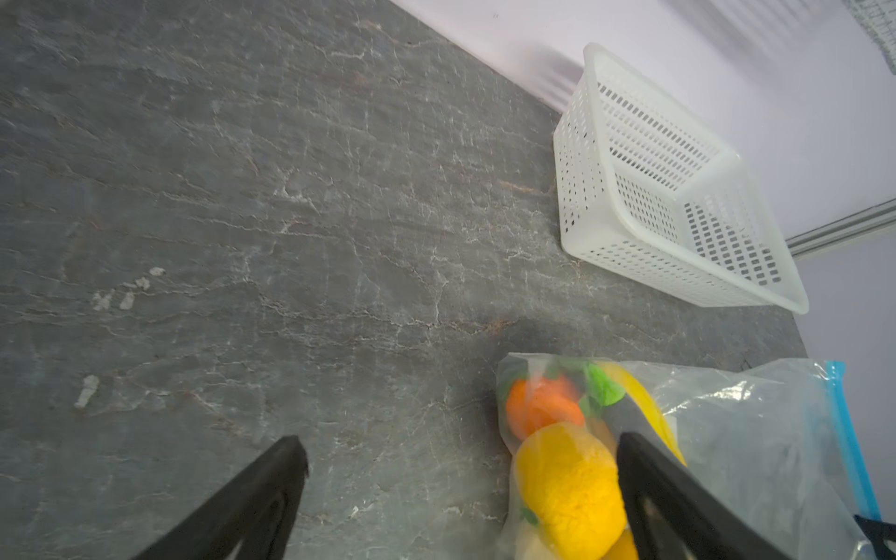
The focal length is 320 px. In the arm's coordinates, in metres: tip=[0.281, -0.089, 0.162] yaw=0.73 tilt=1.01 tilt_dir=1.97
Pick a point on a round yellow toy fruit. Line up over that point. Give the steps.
Round yellow toy fruit: at (564, 465)
Where the gripper would land: (349, 452)
Gap right in the image ≈ 0.105 m
Gap up in the image ≈ -0.008 m
Image right, in the arm's axes = (cos(yaw), sin(yaw)) = (cos(0.73), sin(0.73)) = (0.745, 0.667)
Image up, in the arm's axes = (-sin(yaw), cos(yaw)) = (-0.667, 0.745)
Move = gap right × image right + gap up × image up = 0.105 × (0.745, 0.667) + (-0.008) × (-0.667, 0.745) = (0.084, 0.064) m
Target = tip + move = (0.281, -0.089) + (0.084, 0.064) = (0.365, -0.025) m
Distance to move = √(0.084² + 0.064²) = 0.106 m
Lined up before moving (within 0.02 m)? 0.106 ≥ 0.02, so no
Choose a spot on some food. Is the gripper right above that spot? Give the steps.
Food: at (542, 401)
Where the gripper would land: (349, 452)
Gap right in the image ≈ 0.117 m
Gap up in the image ≈ 0.028 m
Image right, in the arm's axes = (cos(yaw), sin(yaw)) = (cos(0.73), sin(0.73)) = (0.745, 0.667)
Image up, in the arm's axes = (-sin(yaw), cos(yaw)) = (-0.667, 0.745)
Move = gap right × image right + gap up × image up = 0.117 × (0.745, 0.667) + 0.028 × (-0.667, 0.745) = (0.068, 0.099) m
Target = tip + move = (0.281, -0.089) + (0.068, 0.099) = (0.349, 0.010) m
Distance to move = √(0.068² + 0.099²) = 0.120 m
Lined up (within 0.02 m)? 0.120 ≥ 0.02, so no
